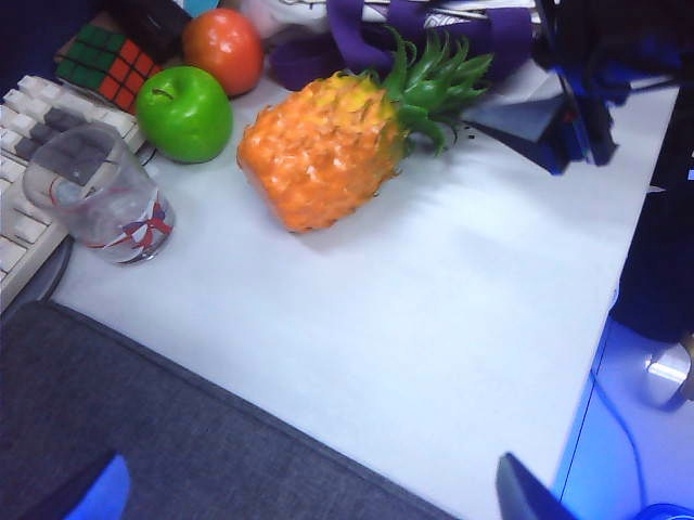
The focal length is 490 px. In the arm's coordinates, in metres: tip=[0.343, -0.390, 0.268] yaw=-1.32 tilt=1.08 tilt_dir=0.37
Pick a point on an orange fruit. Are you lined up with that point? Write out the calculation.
Orange fruit: at (221, 49)
Spot straight below the gripper: below the picture
Gap right in the picture ≈ -0.152 m
Gap up in the picture ≈ 0.377 m
Picture right, in the arm's axes = (cos(yaw), sin(yaw)) = (cos(-1.32), sin(-1.32)) = (0.248, -0.969)
Picture up, in the arm's axes = (-sin(yaw), cos(yaw)) = (0.969, 0.248)
Move = gap right * picture right + gap up * picture up = -0.152 * (0.248, -0.969) + 0.377 * (0.969, 0.248) = (0.328, 0.241) m
Target = tip + move = (0.343, -0.390) + (0.328, 0.241) = (0.671, -0.149) m
Distance to move = sqrt(0.328^2 + 0.241^2) = 0.407 m
Lined up (within 0.02 m)? 0.407 >= 0.02, so no
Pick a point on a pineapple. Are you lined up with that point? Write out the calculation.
Pineapple: at (334, 143)
Spot straight below the gripper: below the picture
Gap right in the picture ≈ -0.042 m
Gap up in the picture ≈ 0.237 m
Picture right, in the arm's axes = (cos(yaw), sin(yaw)) = (cos(-1.32), sin(-1.32)) = (0.248, -0.969)
Picture up, in the arm's axes = (-sin(yaw), cos(yaw)) = (0.969, 0.248)
Move = gap right * picture right + gap up * picture up = -0.042 * (0.248, -0.969) + 0.237 * (0.969, 0.248) = (0.219, 0.099) m
Target = tip + move = (0.343, -0.390) + (0.219, 0.099) = (0.562, -0.291) m
Distance to move = sqrt(0.219^2 + 0.099^2) = 0.240 m
Lined up (within 0.02 m)? 0.240 >= 0.02, so no
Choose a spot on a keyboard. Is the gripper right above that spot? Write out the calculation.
Keyboard: at (12, 217)
Spot straight below the gripper: below the picture
Gap right in the picture ≈ -0.317 m
Gap up in the picture ≈ 0.222 m
Picture right, in the arm's axes = (cos(yaw), sin(yaw)) = (cos(-1.32), sin(-1.32)) = (0.248, -0.969)
Picture up, in the arm's axes = (-sin(yaw), cos(yaw)) = (0.969, 0.248)
Move = gap right * picture right + gap up * picture up = -0.317 * (0.248, -0.969) + 0.222 * (0.969, 0.248) = (0.137, 0.362) m
Target = tip + move = (0.343, -0.390) + (0.137, 0.362) = (0.480, -0.028) m
Distance to move = sqrt(0.137^2 + 0.362^2) = 0.387 m
Lined up (within 0.02 m)? 0.387 >= 0.02, so no
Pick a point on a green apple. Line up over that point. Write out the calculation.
Green apple: at (185, 111)
Spot straight below the gripper: below the picture
Gap right in the picture ≈ -0.174 m
Gap up in the picture ≈ 0.305 m
Picture right, in the arm's axes = (cos(yaw), sin(yaw)) = (cos(-1.32), sin(-1.32)) = (0.248, -0.969)
Picture up, in the arm's axes = (-sin(yaw), cos(yaw)) = (0.969, 0.248)
Move = gap right * picture right + gap up * picture up = -0.174 * (0.248, -0.969) + 0.305 * (0.969, 0.248) = (0.252, 0.244) m
Target = tip + move = (0.343, -0.390) + (0.252, 0.244) = (0.595, -0.146) m
Distance to move = sqrt(0.252^2 + 0.244^2) = 0.351 m
Lined up to begin with (within 0.02 m)? 0.351 >= 0.02, so no
